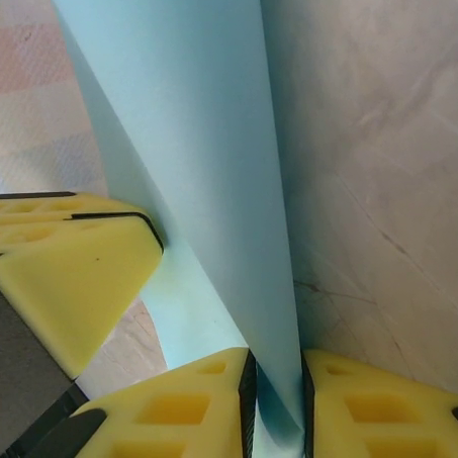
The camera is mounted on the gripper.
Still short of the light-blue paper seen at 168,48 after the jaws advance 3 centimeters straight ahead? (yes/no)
No.
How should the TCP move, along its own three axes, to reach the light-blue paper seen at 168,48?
Move the gripper 0.022 meters to the left, 0.068 meters up and 0.015 meters forward.
